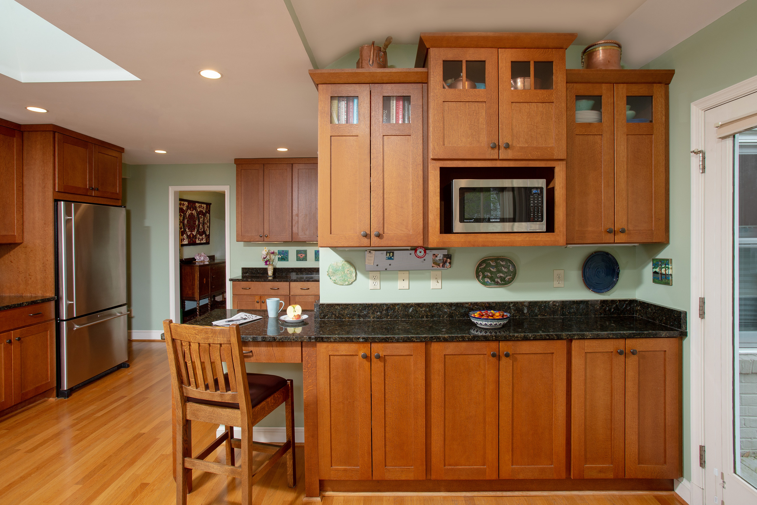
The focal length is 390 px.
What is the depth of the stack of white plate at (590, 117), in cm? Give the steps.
Edge pixels: (575, 116), (601, 116)
True size: about 14.7 cm
Size in the image = 601 - 575 = 26 px
Depth = focal length * true size / size in the image = 390 * 14.7 / 26 = 220.5 cm
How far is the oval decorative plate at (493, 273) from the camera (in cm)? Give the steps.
Edge pixels: (474, 271), (517, 271)
True size: about 26.2 cm
Size in the image = 517 - 474 = 43 px
Depth = focal length * true size / size in the image = 390 * 26.2 / 43 = 237.6 cm
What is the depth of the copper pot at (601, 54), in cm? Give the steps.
Edge pixels: (580, 54), (621, 54)
True size: about 22.2 cm
Size in the image = 621 - 580 = 41 px
Depth = focal length * true size / size in the image = 390 * 22.2 / 41 = 211.2 cm
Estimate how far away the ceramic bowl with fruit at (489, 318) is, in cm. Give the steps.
Edge pixels: (469, 316), (510, 316)
True size: about 22.5 cm
Size in the image = 510 - 469 = 41 px
Depth = focal length * true size / size in the image = 390 * 22.5 / 41 = 214.0 cm
